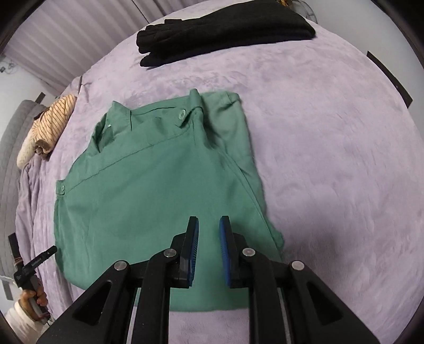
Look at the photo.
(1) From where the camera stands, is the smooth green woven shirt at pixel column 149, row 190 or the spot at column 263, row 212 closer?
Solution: the spot at column 263, row 212
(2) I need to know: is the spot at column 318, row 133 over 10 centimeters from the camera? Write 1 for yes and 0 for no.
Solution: 1
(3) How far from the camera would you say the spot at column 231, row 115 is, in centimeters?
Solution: 19 centimeters, roughly.
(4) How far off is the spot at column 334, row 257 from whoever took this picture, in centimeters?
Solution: Approximately 11 centimeters.
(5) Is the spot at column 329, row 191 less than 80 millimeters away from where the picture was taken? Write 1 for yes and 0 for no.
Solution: 0
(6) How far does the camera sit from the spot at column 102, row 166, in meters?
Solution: Its depth is about 0.26 meters.
